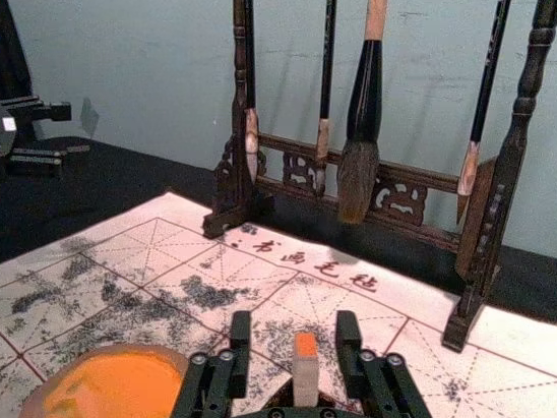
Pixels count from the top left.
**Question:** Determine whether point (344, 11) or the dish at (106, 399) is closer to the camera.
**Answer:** dish at (106, 399)

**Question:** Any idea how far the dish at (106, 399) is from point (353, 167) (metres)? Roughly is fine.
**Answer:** 0.22

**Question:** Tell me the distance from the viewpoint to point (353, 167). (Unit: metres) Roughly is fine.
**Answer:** 0.31

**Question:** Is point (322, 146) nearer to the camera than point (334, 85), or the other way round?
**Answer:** point (322, 146)

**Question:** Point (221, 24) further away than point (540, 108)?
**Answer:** Yes

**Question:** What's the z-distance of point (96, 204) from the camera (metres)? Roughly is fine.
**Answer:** 0.50

